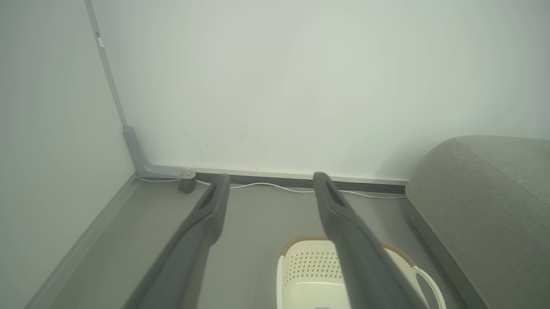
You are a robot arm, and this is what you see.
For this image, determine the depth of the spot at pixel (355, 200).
0.833 m
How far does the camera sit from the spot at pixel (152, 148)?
0.772 m
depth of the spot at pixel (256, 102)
0.670 m
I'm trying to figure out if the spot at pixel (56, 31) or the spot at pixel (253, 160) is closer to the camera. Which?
The spot at pixel (56, 31)
